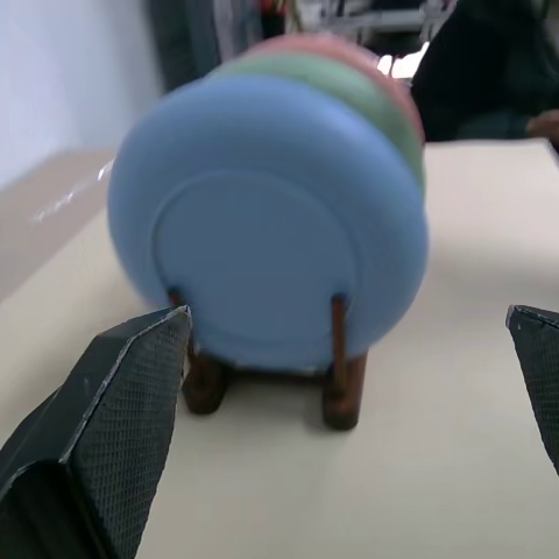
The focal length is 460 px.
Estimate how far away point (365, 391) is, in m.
0.315
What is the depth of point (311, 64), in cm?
25.9
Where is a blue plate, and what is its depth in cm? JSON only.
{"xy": [266, 239], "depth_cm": 23.9}
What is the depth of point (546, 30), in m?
0.843
